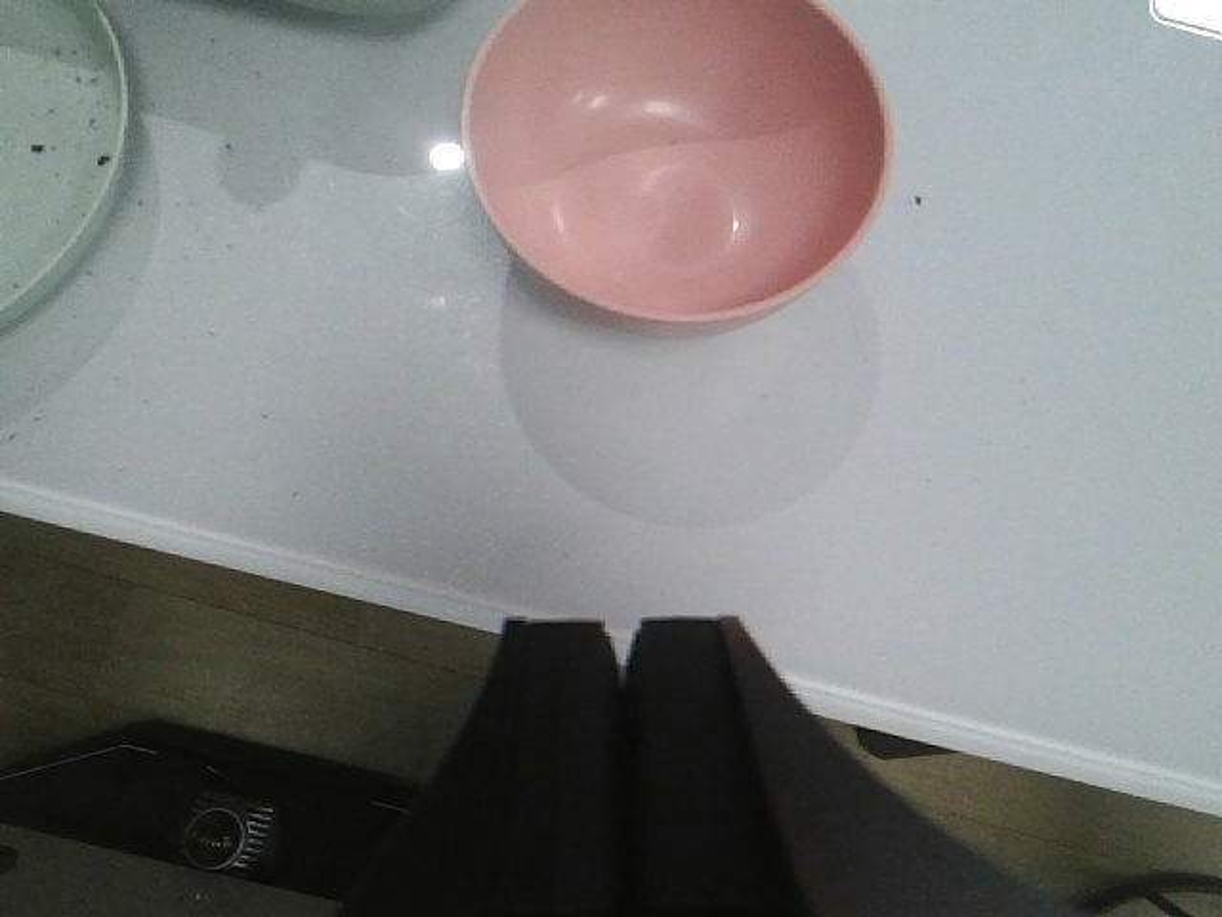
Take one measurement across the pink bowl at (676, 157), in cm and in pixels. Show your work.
Physical size ≈ 13.0 cm
Edge pixels: (468, 163), (886, 163)
Size in pixels = 886 − 468 = 418 px
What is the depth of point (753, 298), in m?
0.32
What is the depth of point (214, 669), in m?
1.05
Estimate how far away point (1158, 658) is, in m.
0.31
